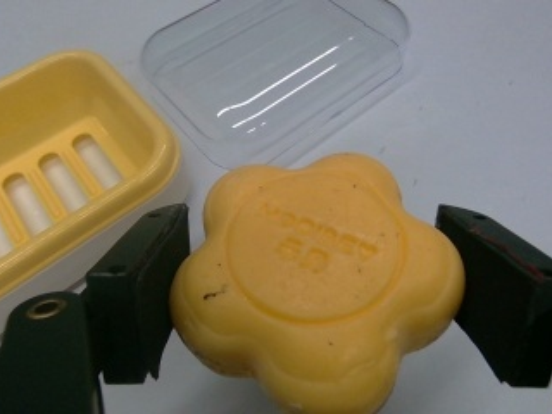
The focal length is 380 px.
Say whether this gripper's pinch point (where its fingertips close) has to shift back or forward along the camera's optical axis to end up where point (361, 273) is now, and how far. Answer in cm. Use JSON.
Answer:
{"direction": "back", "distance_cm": 4.9}

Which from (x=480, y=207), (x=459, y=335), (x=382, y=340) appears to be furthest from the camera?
(x=480, y=207)

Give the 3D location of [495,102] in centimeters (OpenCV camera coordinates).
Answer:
(11.4, -5.4, 19.4)

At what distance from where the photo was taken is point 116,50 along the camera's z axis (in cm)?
22.5

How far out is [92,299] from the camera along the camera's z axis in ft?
0.214

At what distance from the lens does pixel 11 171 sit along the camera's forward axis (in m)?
0.171

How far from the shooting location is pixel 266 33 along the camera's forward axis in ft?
0.743

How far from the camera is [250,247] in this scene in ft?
0.223

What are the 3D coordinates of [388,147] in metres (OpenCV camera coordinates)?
(0.055, -0.029, 0.182)

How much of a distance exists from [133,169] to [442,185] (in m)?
0.141

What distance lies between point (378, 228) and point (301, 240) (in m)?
0.014

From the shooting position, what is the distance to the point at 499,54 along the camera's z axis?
0.693 ft

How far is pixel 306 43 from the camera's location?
0.221 m

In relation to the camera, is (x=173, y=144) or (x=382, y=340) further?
(x=173, y=144)

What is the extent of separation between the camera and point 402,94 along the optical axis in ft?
0.652

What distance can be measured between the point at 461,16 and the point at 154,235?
0.783 ft

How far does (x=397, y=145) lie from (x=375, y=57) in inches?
2.48

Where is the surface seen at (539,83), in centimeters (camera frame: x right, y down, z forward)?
(14.1, -6.6, 20.0)

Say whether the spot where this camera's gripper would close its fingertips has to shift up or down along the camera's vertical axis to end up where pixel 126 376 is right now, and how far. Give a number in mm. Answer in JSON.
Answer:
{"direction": "down", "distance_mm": 24}

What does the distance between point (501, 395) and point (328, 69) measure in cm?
17.1

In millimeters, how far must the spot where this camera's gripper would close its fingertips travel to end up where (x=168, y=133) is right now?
71

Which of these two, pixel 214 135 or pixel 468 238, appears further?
pixel 214 135

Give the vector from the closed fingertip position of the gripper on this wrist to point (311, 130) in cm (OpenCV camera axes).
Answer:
(0.9, -4.6, 7.5)

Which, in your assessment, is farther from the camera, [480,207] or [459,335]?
[480,207]

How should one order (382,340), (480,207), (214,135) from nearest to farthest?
(382,340)
(480,207)
(214,135)

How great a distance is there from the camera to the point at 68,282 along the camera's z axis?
0.138 metres
